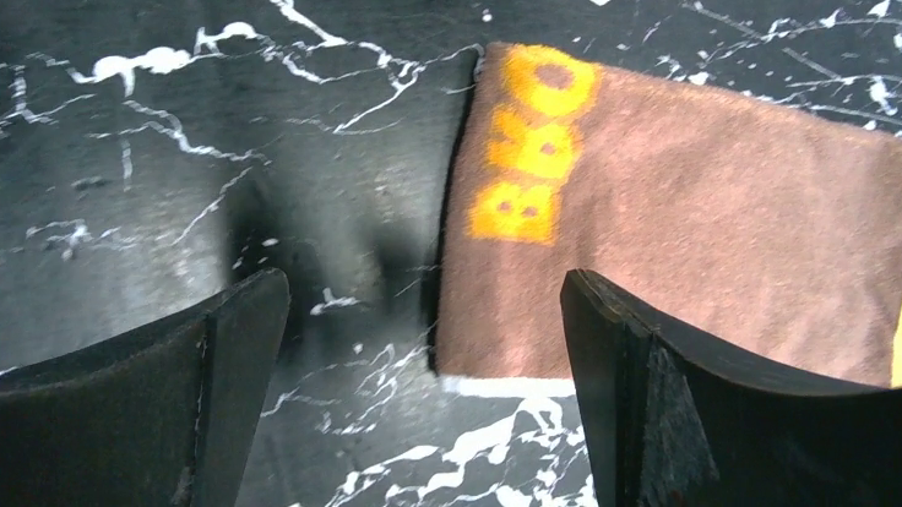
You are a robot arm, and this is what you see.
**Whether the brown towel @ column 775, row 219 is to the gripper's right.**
Yes

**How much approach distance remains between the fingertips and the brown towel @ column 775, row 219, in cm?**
6.2

